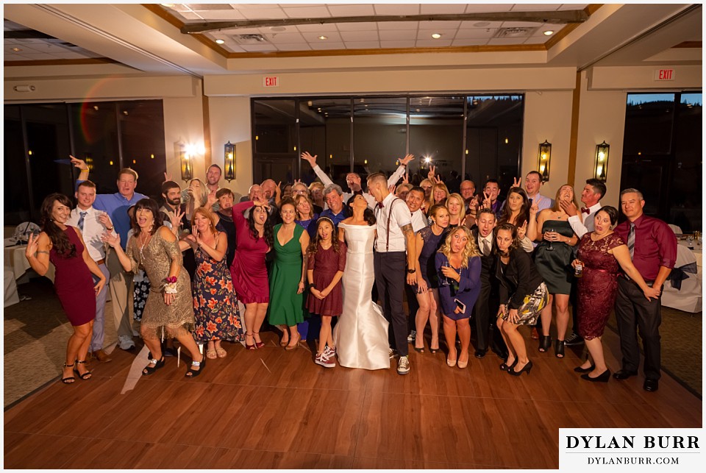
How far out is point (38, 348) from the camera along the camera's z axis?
4668mm

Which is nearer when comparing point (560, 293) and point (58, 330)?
point (560, 293)

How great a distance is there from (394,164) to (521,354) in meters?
5.98

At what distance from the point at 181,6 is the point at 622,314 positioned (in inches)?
234

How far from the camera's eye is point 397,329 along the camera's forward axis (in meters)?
4.08

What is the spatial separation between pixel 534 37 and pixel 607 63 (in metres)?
1.66

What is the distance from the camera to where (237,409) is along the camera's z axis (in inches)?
136

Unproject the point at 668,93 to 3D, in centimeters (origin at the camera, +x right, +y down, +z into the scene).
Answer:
(589, -267, 844)

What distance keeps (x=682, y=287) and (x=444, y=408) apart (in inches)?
176

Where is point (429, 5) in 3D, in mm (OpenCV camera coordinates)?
(962, -2918, 5707)

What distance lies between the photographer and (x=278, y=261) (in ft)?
14.4

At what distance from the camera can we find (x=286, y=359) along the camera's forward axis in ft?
14.3

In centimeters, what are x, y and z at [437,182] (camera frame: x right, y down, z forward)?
(105, -66, 559)

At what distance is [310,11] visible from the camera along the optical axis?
586 centimetres

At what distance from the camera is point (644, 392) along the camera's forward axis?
3693 millimetres

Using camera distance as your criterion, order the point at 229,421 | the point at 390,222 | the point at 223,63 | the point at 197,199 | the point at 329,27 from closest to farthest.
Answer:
the point at 229,421, the point at 390,222, the point at 197,199, the point at 329,27, the point at 223,63

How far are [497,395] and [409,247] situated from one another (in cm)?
141

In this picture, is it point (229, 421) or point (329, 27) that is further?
point (329, 27)

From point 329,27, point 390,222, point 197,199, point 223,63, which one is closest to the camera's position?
point 390,222

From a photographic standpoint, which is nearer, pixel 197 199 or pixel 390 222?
pixel 390 222

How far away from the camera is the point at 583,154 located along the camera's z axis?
8.38 m

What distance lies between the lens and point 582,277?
3811 millimetres

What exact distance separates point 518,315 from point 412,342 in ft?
4.30
